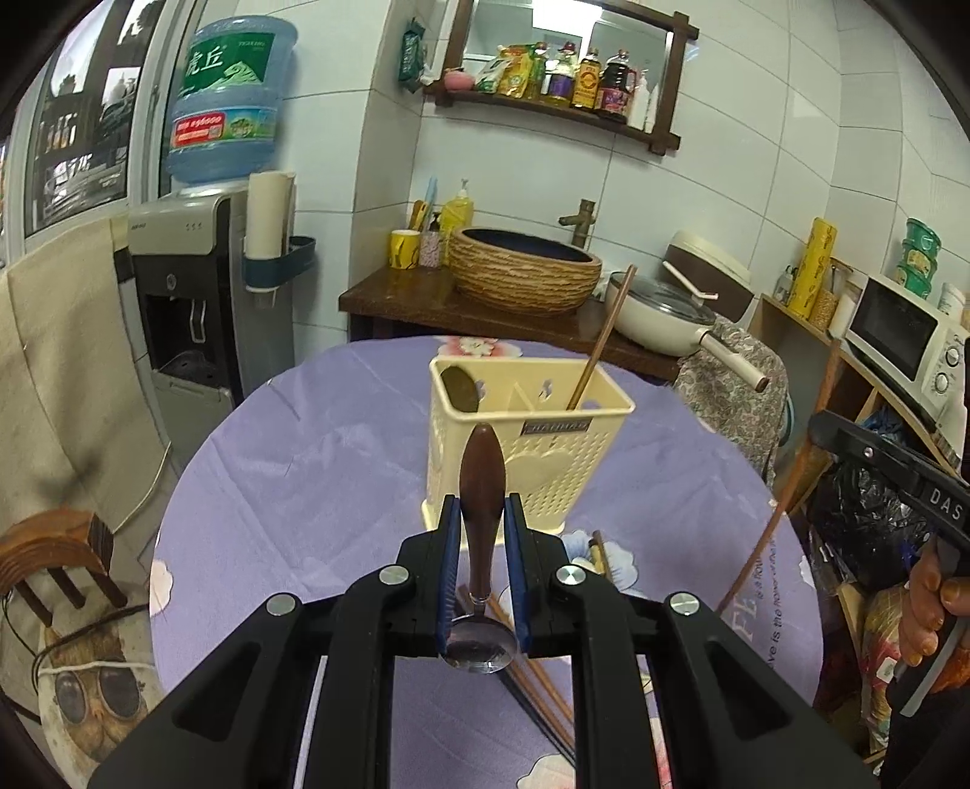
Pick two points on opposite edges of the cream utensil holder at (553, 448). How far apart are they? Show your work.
Real size ≈ 13.3 cm
Edge pixels: (526, 517), (530, 358)
Size in the image = √((530 − 526)² + (517 − 358)²) = 159 px
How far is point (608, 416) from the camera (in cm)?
25.3
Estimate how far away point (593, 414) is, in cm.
24.7
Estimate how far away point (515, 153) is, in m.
0.928
